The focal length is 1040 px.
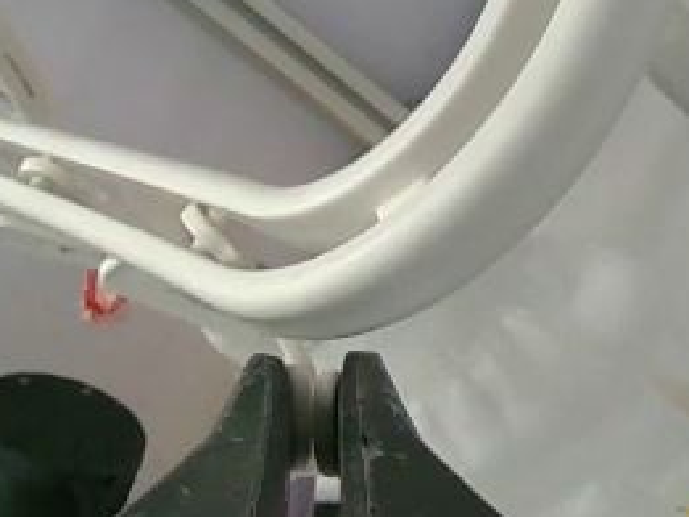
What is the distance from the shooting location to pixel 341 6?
755mm

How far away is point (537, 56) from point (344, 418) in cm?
4.6

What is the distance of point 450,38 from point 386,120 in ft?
0.37

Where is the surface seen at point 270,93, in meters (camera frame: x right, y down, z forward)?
(-0.053, -0.118, 0.738)

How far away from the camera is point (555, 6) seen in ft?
0.39

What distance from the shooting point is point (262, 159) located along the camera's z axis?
748mm

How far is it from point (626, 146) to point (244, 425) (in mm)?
600

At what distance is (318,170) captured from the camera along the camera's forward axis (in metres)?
0.77

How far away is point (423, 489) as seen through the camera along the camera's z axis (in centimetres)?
9.4

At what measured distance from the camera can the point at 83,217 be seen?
18.0cm

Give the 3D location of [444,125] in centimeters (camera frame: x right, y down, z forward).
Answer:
(1.2, -1.6, 12.1)

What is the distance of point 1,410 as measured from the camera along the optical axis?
31.4 centimetres

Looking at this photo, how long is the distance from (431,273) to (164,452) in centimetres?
67.2

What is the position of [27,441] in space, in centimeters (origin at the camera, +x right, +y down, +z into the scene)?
(-9.4, 5.4, 30.8)

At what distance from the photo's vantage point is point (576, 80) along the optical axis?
0.11 meters

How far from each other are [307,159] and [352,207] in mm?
636

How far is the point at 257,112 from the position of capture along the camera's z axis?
73.7 centimetres

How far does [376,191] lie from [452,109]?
15 mm
